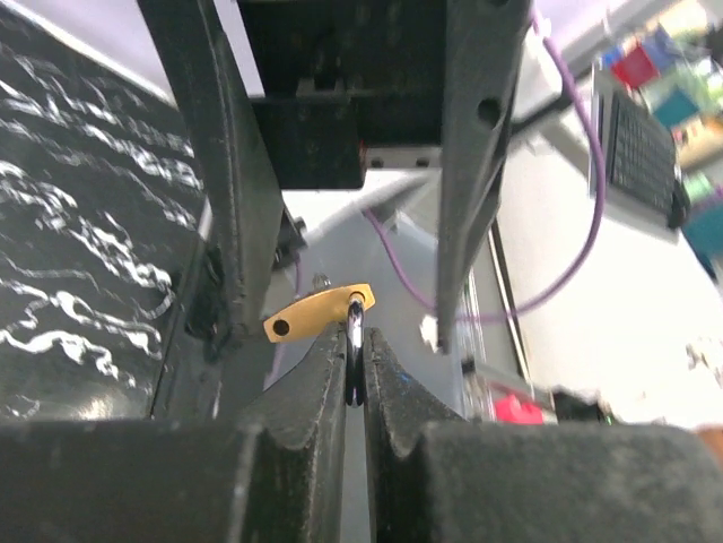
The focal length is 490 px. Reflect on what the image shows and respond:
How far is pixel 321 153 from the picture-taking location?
0.199 meters

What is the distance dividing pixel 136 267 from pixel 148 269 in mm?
13

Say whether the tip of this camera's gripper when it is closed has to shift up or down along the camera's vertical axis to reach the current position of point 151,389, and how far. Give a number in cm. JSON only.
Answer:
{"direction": "down", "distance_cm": 9.8}

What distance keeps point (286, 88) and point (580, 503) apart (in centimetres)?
18.2

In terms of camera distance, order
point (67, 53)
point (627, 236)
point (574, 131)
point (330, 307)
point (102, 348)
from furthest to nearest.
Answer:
point (627, 236) → point (574, 131) → point (67, 53) → point (102, 348) → point (330, 307)

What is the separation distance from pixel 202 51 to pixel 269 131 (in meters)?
0.042

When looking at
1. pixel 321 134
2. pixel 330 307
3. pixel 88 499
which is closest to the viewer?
pixel 88 499

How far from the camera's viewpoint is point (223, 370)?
21.51 inches

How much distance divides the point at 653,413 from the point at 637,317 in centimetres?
146.3

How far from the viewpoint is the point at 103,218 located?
0.530m

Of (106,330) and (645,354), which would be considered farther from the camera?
(645,354)

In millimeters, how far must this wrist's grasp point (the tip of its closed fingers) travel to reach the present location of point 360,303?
10

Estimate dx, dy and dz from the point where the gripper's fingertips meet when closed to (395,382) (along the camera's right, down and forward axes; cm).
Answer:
(0.9, 0.2, -5.5)

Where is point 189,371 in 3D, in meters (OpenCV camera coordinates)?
(-0.183, 0.107, 0.518)

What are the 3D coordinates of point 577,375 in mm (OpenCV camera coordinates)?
(1042, 498, 2337)

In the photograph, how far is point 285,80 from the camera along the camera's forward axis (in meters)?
0.183

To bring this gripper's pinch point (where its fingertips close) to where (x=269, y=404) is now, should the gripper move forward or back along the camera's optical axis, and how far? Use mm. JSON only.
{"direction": "back", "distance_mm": 64}

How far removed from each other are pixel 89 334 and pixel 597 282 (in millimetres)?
2426

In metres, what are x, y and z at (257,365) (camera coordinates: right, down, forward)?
(-0.124, 0.112, 0.579)

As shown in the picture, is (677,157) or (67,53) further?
(677,157)

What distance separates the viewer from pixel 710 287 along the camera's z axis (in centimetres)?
206.2

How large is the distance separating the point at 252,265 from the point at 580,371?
2.465 metres

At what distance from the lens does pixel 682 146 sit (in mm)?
2452

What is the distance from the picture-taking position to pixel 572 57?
25.48 inches

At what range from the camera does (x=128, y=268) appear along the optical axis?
20.61 inches

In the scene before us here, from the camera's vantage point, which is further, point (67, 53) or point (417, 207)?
point (417, 207)

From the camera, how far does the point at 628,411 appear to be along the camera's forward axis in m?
0.955
